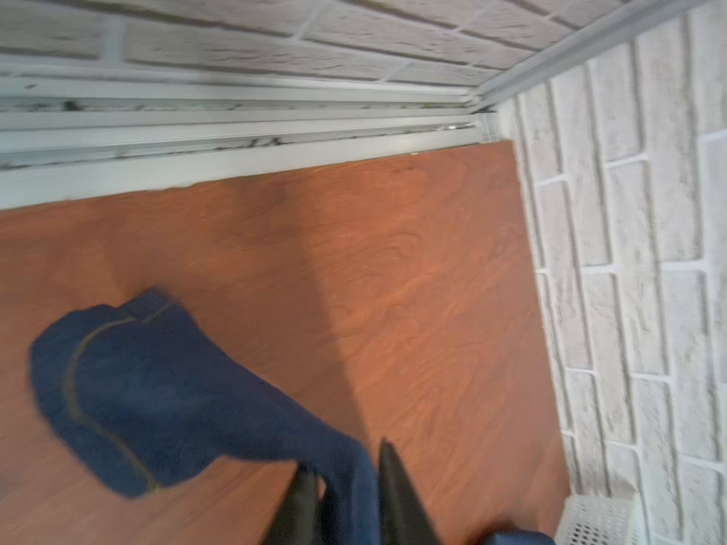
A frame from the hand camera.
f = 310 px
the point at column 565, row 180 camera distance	0.51 m
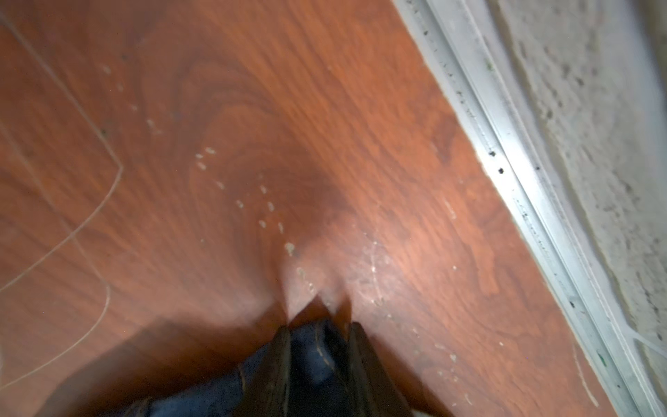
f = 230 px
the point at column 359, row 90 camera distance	0.07 m
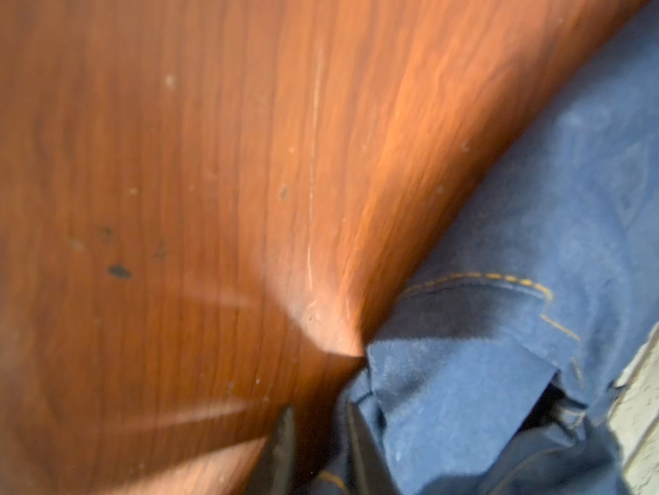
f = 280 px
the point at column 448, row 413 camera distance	0.10 m
